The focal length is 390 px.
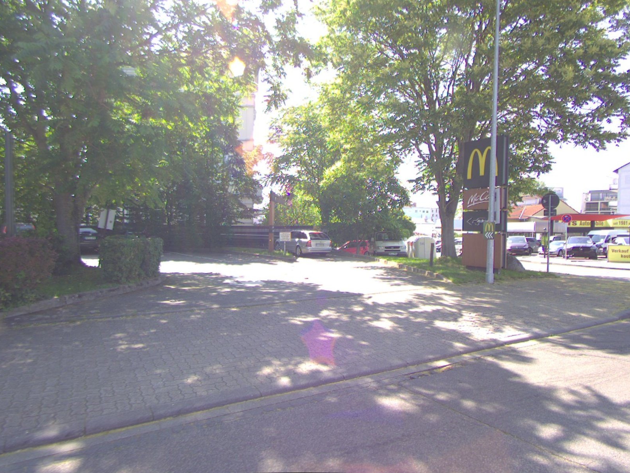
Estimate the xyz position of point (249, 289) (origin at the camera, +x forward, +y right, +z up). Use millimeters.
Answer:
(8901, -1532, -1185)

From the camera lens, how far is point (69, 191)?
31.2 ft

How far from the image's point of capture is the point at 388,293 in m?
9.11

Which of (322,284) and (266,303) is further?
(322,284)

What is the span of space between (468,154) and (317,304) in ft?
29.3

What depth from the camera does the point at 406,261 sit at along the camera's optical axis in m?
15.2

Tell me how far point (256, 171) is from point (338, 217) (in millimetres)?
5685

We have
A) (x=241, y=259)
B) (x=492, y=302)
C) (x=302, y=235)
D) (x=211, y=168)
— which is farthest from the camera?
(x=211, y=168)

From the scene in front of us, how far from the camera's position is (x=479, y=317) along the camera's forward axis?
716 centimetres

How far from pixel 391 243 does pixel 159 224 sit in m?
13.8

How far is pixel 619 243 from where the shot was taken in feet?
85.1

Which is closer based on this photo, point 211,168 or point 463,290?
point 463,290

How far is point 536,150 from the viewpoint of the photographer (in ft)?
53.6

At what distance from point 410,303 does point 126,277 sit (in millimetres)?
6396

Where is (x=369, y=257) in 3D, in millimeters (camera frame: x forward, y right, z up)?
(19176, 2681, -975)

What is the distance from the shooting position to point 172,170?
9.51 meters

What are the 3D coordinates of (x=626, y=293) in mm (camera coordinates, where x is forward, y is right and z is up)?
(10166, 7956, -1395)

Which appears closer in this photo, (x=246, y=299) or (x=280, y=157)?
(x=246, y=299)

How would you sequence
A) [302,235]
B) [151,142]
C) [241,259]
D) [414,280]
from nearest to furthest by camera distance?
1. [151,142]
2. [414,280]
3. [241,259]
4. [302,235]

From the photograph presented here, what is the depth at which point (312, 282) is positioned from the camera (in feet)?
34.1

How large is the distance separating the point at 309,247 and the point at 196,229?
307 inches

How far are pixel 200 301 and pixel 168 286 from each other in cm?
226

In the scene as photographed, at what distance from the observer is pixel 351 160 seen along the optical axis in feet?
56.2
